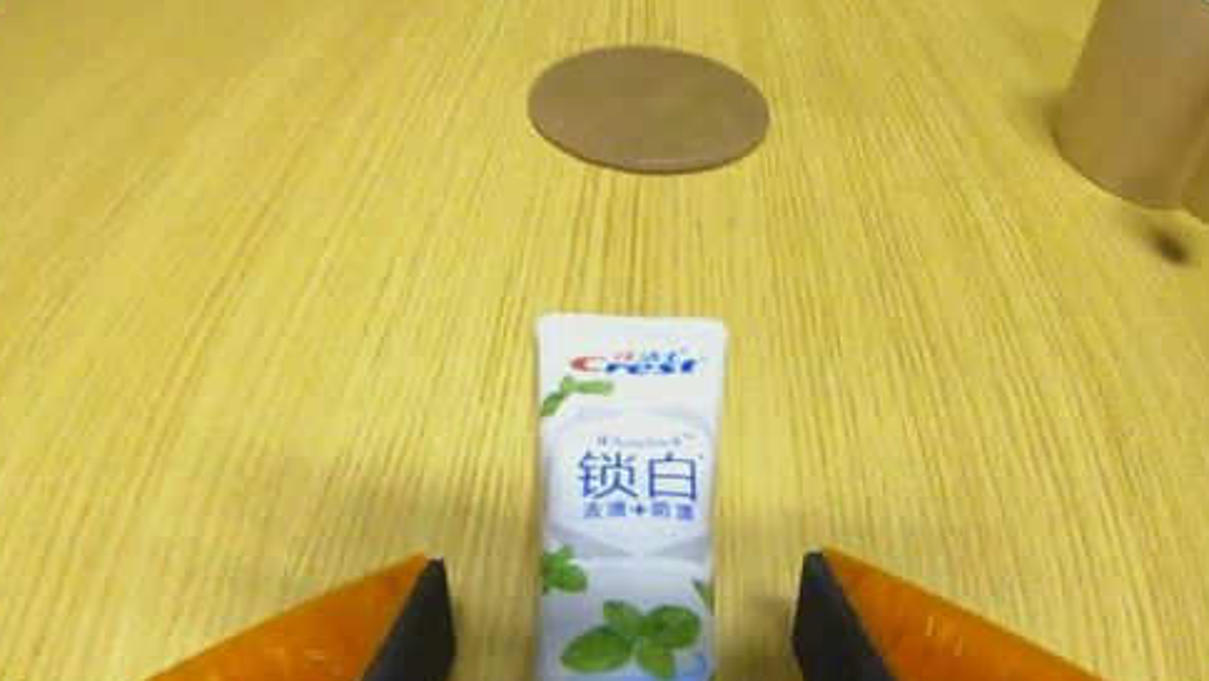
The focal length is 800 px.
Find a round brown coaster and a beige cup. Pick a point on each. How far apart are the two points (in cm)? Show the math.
Round brown coaster: pixel (649, 108), depth: about 28.6 cm
Beige cup: pixel (1192, 58), depth: about 21.7 cm
Gap across the image: about 18.8 cm
Depth gap = 28.6 - 21.7 = 6.9 cm
Straight-line distance = sqrt(gap across the image^2 + depth gap^2) = sqrt(18.8^2 + 6.9^2) = 20.0 cm
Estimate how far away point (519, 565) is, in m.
0.152
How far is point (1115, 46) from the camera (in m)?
0.243
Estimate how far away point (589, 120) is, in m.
0.275
